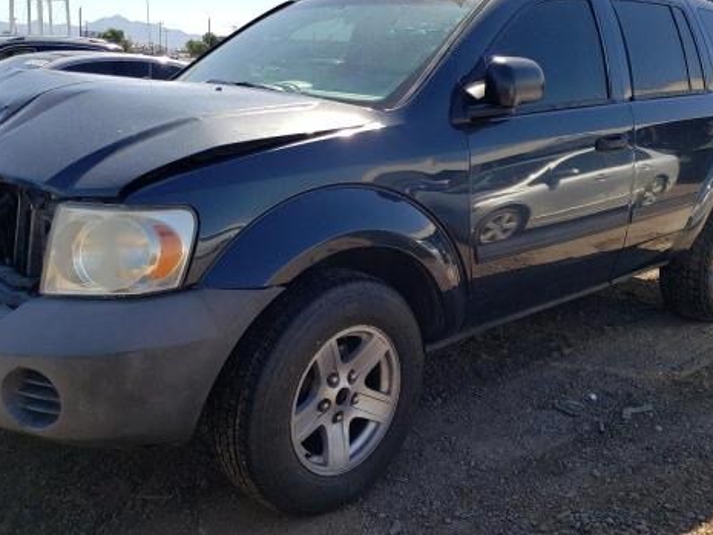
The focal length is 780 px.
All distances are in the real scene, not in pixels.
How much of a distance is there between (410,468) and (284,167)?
1.33 metres

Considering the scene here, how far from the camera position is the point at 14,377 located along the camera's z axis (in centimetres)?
221

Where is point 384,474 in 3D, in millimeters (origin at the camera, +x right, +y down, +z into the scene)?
(104, 776, 2969)

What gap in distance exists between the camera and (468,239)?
2.95m

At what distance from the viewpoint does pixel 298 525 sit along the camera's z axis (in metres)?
2.68

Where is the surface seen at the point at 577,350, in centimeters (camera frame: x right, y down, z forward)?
(122, 46, 434)

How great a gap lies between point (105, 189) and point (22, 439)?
55.6 inches

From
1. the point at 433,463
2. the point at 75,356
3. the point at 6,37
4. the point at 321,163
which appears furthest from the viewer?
the point at 6,37

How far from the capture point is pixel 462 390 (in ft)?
12.4

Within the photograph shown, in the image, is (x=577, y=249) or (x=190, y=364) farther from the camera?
(x=577, y=249)

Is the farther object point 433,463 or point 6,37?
point 6,37

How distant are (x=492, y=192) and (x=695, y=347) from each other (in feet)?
7.08

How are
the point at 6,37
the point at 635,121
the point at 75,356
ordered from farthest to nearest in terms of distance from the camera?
the point at 6,37
the point at 635,121
the point at 75,356

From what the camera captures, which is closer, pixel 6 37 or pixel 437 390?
pixel 437 390

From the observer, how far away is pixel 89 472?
292 cm

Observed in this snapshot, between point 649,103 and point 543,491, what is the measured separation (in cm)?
203

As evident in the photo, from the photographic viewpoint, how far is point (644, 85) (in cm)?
386

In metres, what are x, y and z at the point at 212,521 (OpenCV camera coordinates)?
(-0.49, 0.86, 2.69)

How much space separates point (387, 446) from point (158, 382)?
0.98m

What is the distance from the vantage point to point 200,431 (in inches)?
102

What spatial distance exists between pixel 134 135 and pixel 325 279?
749 mm

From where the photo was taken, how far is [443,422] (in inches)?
136

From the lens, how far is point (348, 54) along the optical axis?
3224 mm
